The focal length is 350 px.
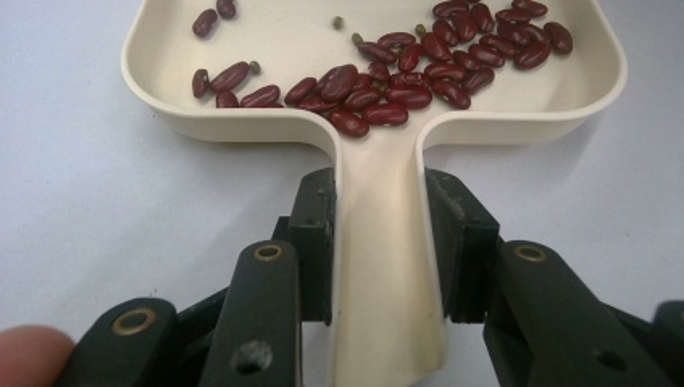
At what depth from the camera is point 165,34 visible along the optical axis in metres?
0.14

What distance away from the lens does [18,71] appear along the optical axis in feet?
0.48

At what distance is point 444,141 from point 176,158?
97 mm

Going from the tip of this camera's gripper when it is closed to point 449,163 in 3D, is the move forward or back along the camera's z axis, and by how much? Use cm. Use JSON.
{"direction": "forward", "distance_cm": 1.9}

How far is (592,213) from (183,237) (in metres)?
0.15

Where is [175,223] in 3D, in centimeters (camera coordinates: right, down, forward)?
(-5.9, 1.0, 12.2)

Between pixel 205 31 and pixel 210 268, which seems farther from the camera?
pixel 205 31

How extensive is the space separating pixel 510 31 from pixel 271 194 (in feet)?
0.36

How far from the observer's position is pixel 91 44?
0.495 feet

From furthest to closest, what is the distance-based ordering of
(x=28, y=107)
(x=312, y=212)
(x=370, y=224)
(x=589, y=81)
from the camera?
(x=28, y=107) > (x=589, y=81) > (x=370, y=224) > (x=312, y=212)

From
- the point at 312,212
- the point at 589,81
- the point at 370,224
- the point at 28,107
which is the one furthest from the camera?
the point at 28,107

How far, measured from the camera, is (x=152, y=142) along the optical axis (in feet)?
0.44

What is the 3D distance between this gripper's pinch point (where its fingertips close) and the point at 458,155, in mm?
44

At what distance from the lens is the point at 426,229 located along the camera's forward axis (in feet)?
0.29

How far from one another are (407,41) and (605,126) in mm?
87

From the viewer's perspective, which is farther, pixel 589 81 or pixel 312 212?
pixel 589 81

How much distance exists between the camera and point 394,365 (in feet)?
0.27

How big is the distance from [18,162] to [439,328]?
0.515ft

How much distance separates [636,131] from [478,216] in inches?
4.58

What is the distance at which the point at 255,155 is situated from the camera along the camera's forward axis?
0.13 metres

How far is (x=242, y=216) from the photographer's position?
124mm

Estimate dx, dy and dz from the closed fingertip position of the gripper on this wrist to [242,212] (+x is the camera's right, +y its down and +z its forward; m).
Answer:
(-0.045, 0.005, 0.013)

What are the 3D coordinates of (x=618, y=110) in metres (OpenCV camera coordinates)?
(0.114, -0.034, 0.143)

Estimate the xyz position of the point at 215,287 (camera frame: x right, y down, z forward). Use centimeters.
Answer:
(-4.2, 3.1, 11.5)

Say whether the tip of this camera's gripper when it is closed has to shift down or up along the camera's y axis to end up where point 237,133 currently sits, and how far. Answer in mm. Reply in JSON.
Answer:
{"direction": "up", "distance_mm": 20}

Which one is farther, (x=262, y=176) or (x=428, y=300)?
(x=262, y=176)

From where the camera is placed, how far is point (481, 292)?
0.07 meters
